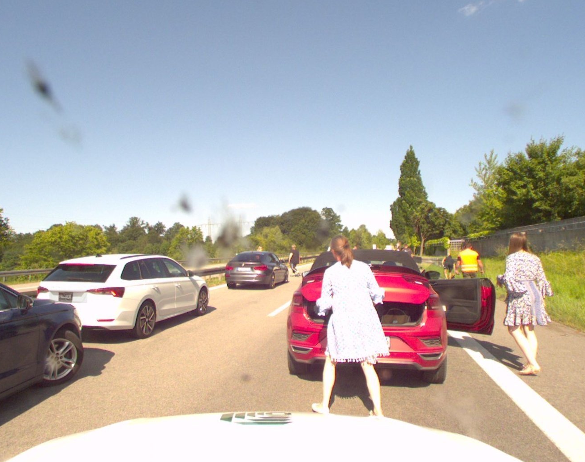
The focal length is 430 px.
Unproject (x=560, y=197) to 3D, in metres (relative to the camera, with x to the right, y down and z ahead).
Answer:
(14.24, -1.71, 25.21)

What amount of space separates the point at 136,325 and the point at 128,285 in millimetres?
683

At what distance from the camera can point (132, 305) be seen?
688 centimetres

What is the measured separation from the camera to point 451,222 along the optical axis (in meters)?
49.5

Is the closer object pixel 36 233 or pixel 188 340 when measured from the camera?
pixel 188 340

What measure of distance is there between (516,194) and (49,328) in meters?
27.9

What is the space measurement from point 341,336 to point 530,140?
2746cm

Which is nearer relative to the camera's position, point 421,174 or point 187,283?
point 187,283

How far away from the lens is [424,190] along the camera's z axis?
60400 millimetres

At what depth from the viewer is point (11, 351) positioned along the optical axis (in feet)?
12.3

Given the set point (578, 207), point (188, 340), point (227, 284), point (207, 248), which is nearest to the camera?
point (188, 340)

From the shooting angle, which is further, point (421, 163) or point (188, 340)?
point (421, 163)

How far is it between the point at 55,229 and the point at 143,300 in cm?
4046

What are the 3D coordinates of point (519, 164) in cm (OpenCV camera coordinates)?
(1258, -362, 2615)

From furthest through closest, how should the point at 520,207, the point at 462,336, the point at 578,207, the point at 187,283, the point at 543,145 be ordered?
the point at 520,207
the point at 543,145
the point at 578,207
the point at 187,283
the point at 462,336

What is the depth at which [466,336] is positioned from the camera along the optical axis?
7.75m

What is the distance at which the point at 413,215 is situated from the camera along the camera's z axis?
5138 cm

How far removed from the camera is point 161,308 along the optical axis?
789cm

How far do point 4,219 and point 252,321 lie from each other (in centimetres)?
3415

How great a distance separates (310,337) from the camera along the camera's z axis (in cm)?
467

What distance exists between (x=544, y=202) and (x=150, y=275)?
2465 cm

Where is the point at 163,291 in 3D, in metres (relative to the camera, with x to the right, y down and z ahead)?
(-2.50, 1.15, 8.03)

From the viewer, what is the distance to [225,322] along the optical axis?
29.5 ft
